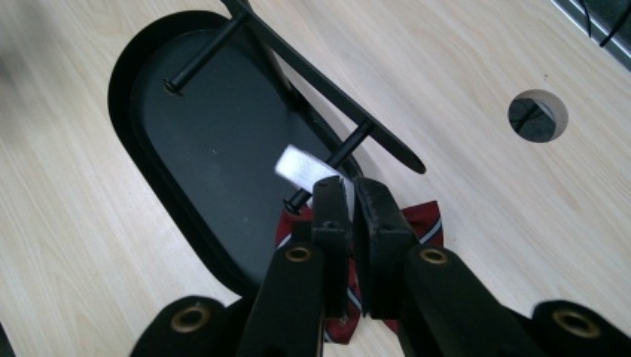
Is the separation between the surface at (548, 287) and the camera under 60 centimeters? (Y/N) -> Y
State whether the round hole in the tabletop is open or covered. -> The round hole is open.
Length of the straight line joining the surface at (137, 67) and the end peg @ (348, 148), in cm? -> 32.1 centimeters
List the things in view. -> A dark rounded tray, a black bar with two posts, a dark red striped fabric item, a white strip, a wood-grain tabletop with a round hole, and a black gripper are in view.
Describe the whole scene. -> A black gripper reaches over a pale wood-grain tabletop with a round hole in it. Beneath it are a dark rounded tray, a black bar with two posts lying across the tray, and a dark red striped fabric item. A small white strip is visible at the gripper's fingertips.
